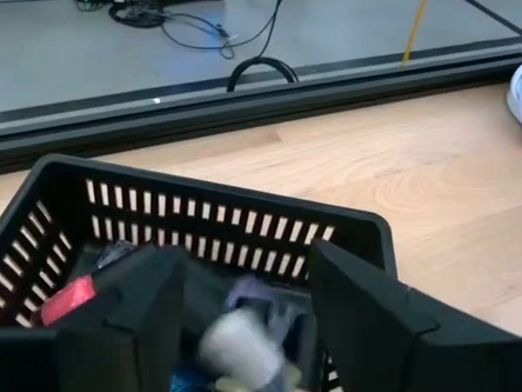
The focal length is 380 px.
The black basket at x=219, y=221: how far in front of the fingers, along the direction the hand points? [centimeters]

6.1 centimeters

